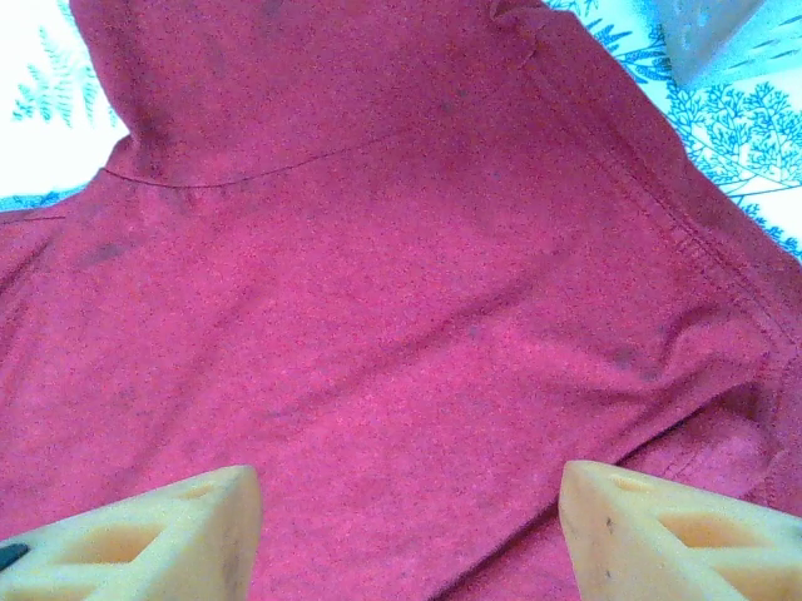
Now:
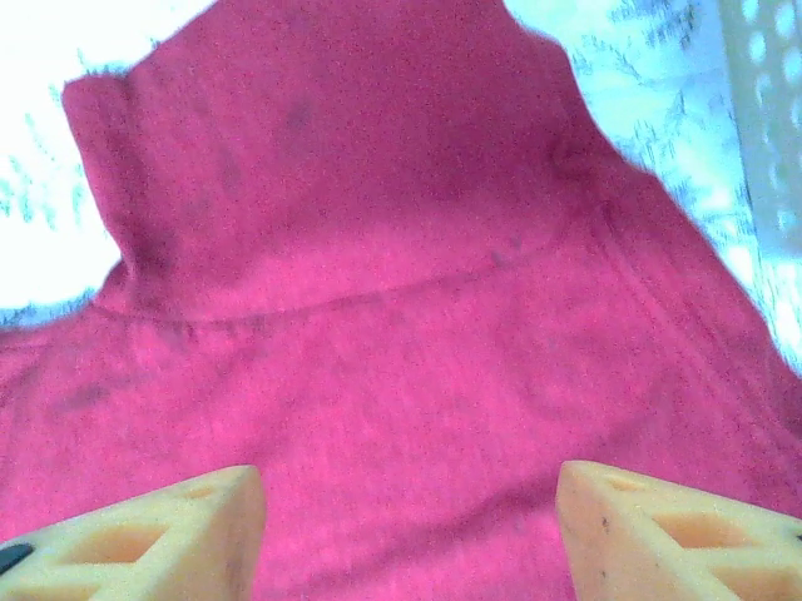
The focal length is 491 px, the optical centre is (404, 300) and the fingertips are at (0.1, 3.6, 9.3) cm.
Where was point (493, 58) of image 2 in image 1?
out of view
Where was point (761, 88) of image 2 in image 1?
out of view
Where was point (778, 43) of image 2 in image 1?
out of view
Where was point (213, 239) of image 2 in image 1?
[204, 115]
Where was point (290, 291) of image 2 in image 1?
[271, 152]
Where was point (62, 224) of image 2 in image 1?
[76, 121]
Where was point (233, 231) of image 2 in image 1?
[220, 106]
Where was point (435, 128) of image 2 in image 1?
[386, 1]
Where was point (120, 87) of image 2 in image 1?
out of view
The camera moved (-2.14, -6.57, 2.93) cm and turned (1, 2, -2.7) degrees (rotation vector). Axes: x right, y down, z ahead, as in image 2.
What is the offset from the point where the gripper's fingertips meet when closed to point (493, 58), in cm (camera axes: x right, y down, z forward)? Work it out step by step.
Same point in image 1: out of view, so can't triangulate
Estimated depth: about 19.5 cm
Right of the camera = (x - centre x) * depth / focal length = (493 - 404) * 19.5 / 491 = 3.5 cm
Down from the camera = (y - centre y) * depth / focal length = (58 - 300) * 19.5 / 491 = -9.6 cm
From the fingertips = (right, down, depth) - fingertips = (3.5, -9.6, 19.5) - (0.1, 3.6, 9.3) = (3.4, -13.2, 10.2) cm
Between the fingers? no
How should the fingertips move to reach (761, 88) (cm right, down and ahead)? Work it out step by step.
Same point in image 1: out of view, so can't triangulate
Estimated depth: about 16.3 cm
Right of the camera: about 12.0 cm
Down from the camera: about -7.1 cm
From the fingertips = (right, down, depth) - fingertips = (12.0, -7.1, 16.3) - (0.1, 3.6, 9.3) = (11.9, -10.7, 7.0) cm
Between the fingers? no
